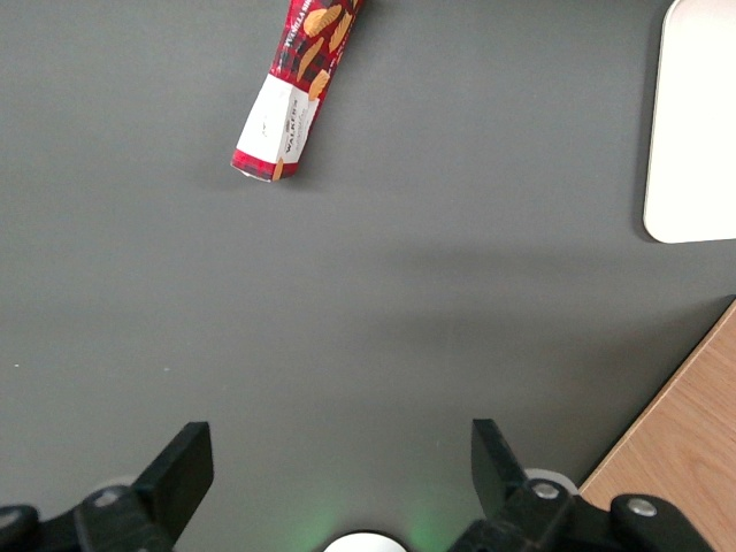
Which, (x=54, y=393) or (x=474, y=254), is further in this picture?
(x=54, y=393)

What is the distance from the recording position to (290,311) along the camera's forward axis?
1.880 ft

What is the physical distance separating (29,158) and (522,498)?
639 millimetres

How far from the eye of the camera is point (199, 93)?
496 mm

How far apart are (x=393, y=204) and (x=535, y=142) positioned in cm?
17.3

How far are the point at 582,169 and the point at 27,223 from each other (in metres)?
0.670

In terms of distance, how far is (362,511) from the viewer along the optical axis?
66.9cm

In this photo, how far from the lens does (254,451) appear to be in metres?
0.643

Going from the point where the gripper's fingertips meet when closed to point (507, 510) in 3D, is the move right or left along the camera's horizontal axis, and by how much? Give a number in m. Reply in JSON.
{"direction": "right", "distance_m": 0.042}

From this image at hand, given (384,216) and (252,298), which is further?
(252,298)

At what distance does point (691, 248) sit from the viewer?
528 mm

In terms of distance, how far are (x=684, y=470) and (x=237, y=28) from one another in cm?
68.8

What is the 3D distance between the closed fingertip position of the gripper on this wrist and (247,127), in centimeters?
32.9

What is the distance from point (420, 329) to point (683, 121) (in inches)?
14.72

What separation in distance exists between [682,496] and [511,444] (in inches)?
7.87

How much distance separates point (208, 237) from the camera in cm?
54.7

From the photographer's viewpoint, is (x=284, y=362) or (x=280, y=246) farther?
(x=284, y=362)

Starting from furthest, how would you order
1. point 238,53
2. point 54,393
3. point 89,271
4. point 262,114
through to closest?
point 54,393
point 89,271
point 238,53
point 262,114

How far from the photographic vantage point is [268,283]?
0.563m

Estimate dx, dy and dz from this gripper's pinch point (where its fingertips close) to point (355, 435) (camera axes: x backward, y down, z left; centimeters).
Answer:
(-46.5, 16.4, 1.0)

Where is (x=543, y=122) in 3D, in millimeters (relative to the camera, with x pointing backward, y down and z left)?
(-493, -177, -191)

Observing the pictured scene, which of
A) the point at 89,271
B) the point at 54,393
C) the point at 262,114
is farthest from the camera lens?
the point at 54,393

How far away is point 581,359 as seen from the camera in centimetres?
57.8

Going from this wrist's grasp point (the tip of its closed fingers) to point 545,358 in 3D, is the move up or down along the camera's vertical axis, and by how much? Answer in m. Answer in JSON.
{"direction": "down", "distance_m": 0.047}

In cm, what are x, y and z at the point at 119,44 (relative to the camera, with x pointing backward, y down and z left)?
(-48.3, -25.9, 27.5)

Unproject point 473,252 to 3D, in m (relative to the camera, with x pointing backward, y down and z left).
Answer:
(-0.541, -0.036, -0.123)

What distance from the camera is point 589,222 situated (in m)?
0.524
